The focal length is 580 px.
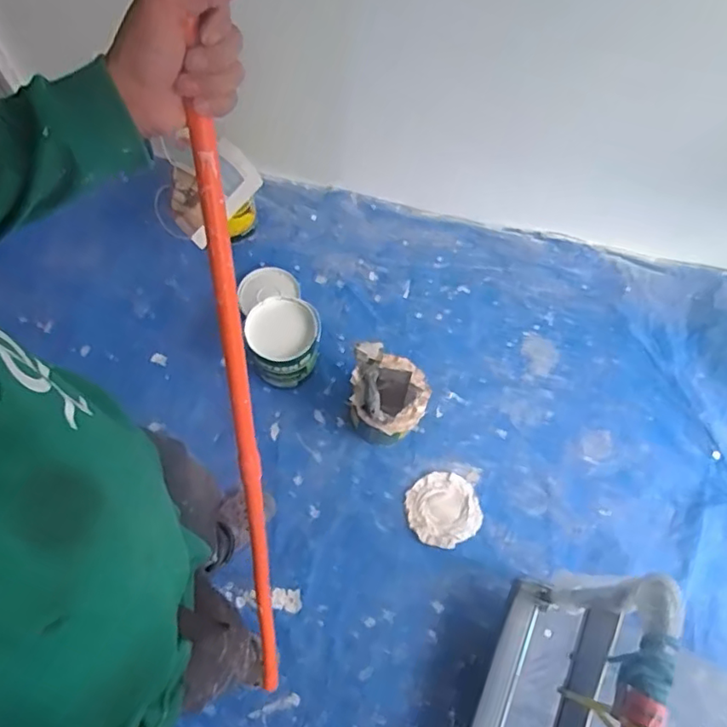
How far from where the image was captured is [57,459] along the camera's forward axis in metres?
0.356

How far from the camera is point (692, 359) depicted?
1623 millimetres

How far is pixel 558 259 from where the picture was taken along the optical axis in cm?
168.6

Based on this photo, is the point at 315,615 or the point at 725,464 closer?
the point at 315,615

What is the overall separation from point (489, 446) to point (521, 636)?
0.467m

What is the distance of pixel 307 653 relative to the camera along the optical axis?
1.288 metres

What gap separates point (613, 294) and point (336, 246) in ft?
2.631

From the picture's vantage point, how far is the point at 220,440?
144.1 centimetres

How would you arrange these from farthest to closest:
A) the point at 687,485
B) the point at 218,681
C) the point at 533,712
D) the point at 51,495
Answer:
the point at 687,485 → the point at 533,712 → the point at 218,681 → the point at 51,495

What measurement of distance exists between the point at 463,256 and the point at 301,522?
0.864 meters

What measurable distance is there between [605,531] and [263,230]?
3.961ft

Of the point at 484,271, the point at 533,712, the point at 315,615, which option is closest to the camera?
the point at 533,712

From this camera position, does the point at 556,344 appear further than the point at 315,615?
Yes

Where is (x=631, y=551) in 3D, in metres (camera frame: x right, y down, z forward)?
(0.648, 0.454, 1.403)

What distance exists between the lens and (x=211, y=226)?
48.6 centimetres

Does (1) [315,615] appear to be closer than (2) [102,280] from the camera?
Yes

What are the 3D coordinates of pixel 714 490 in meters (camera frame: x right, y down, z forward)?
(0.885, 0.321, 1.460)

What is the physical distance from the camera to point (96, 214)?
5.138ft

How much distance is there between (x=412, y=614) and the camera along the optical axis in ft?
4.396

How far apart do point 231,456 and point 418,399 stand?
1.601ft

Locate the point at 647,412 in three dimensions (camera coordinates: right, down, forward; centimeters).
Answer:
(76.1, 13.1, 155.4)

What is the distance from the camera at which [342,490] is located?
145.1 centimetres

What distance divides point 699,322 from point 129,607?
1672 mm
